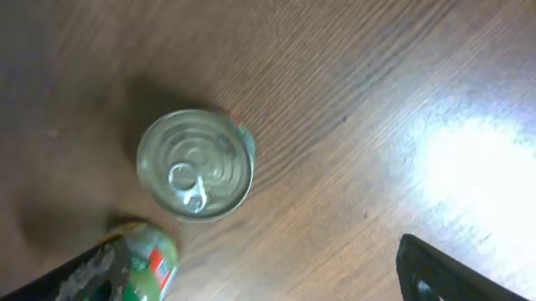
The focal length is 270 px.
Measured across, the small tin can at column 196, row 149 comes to 7.6 cm.
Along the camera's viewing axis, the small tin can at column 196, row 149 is 17.5 cm out.
